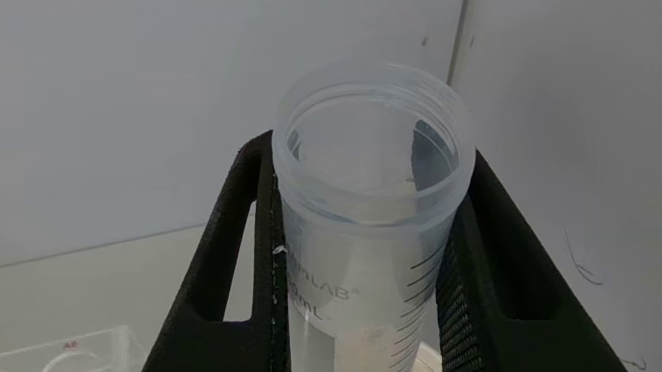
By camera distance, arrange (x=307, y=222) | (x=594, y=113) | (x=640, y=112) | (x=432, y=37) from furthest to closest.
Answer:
(x=432, y=37) > (x=594, y=113) > (x=640, y=112) > (x=307, y=222)

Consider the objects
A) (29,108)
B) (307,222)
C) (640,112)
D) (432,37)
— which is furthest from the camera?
(432,37)

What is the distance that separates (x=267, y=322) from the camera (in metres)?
0.109

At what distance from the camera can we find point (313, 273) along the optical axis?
14.2cm

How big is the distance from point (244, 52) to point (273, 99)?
0.119 feet

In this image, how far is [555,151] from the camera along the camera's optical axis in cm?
24.6

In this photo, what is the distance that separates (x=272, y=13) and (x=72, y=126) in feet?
0.389

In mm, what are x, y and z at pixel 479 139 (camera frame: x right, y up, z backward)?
(80, 26, -314)

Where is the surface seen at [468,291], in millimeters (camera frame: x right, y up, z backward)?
(28, -22, -119)

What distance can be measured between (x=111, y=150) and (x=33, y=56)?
0.070 metres

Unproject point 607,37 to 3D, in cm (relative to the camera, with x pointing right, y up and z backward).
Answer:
(9.6, 5.1, -19.9)

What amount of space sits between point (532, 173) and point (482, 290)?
168 mm

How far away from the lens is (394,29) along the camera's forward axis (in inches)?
11.63

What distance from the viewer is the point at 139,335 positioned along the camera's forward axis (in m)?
0.331

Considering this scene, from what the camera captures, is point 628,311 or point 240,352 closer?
point 240,352

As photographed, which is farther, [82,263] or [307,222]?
[82,263]

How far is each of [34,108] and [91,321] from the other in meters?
0.135

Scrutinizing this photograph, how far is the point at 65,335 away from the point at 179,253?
82mm

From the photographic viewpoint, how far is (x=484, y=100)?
297 mm

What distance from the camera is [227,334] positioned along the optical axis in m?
0.105

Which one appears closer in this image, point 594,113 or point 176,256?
point 594,113

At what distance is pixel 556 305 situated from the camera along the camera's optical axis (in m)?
0.113

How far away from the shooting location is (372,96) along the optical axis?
0.158 metres
